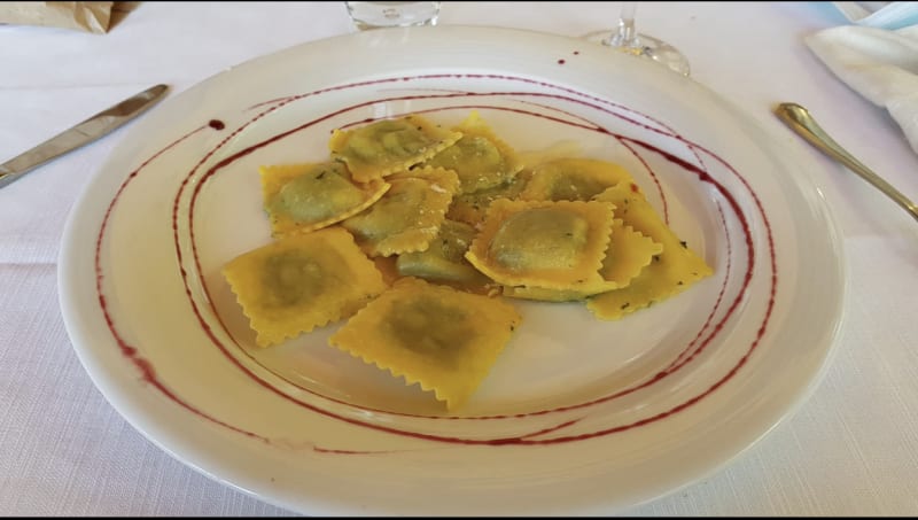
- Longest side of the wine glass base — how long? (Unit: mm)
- 61 mm
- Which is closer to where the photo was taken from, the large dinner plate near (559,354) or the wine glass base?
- the large dinner plate
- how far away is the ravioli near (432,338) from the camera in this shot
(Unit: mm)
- 353 mm
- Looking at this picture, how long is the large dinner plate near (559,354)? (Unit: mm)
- 295 mm
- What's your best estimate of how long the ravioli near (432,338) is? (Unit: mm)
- 64 mm
